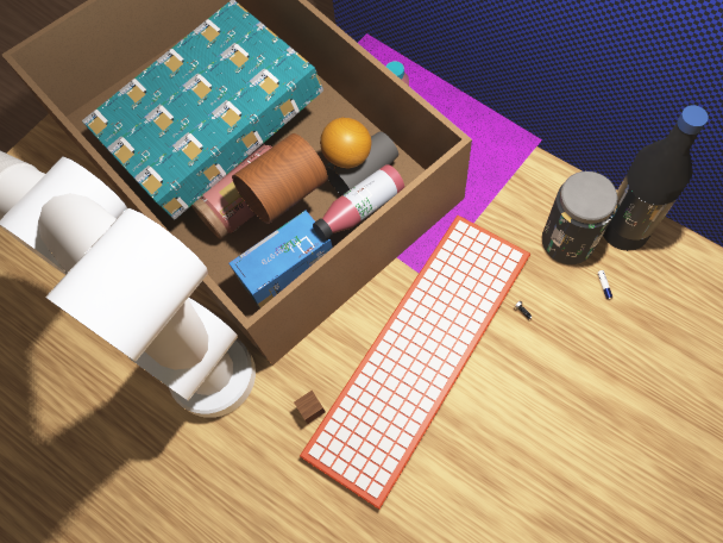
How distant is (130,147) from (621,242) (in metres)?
0.75

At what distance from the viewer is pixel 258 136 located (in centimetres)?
105.4

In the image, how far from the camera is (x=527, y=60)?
1.52 metres

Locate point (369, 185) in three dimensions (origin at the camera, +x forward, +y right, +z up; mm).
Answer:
(1010, 11, 126)

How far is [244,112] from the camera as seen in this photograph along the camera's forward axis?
102.8 cm

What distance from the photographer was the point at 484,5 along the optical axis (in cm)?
146.8

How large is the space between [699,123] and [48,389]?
95.1cm

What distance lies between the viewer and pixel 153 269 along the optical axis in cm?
58.3

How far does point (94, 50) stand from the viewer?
116.5 cm

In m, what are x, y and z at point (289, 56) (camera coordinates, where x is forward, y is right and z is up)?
(1.050, -0.109, 0.326)

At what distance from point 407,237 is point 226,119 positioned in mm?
320

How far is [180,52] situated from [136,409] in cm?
54.4

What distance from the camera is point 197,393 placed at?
978mm

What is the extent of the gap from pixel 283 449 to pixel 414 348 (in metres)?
0.23

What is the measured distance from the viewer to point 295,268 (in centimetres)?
101.1

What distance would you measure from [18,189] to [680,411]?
0.89m

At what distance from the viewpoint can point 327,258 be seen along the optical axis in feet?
2.95

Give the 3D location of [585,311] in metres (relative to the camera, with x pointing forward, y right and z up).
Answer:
(1.022, 0.336, -0.060)
